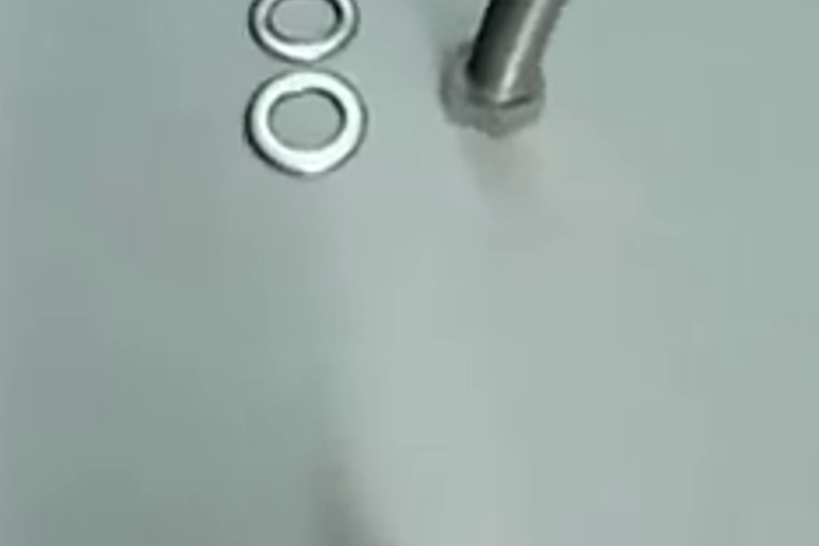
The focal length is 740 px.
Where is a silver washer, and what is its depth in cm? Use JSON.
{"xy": [306, 162], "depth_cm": 21.4}
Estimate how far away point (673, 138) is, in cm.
22.7
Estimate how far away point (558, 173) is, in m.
0.219
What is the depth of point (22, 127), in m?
0.213
